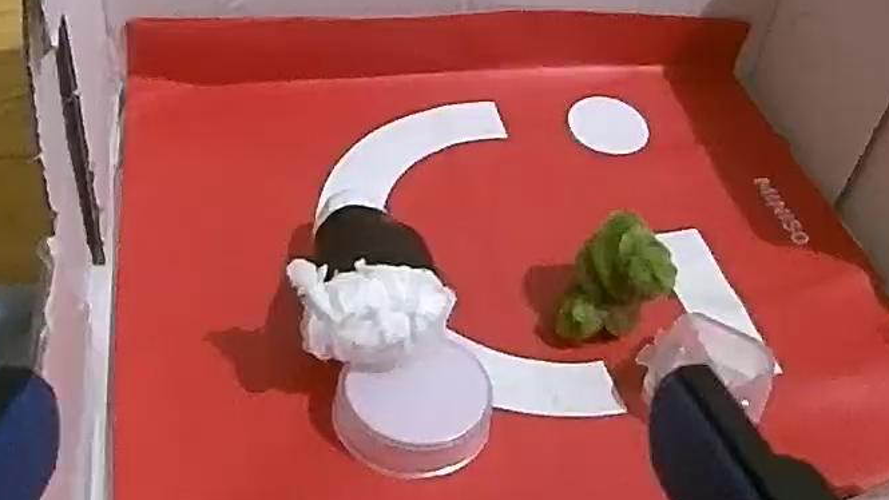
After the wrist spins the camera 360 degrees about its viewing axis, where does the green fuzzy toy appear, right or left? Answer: right
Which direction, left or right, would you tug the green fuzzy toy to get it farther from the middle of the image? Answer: right
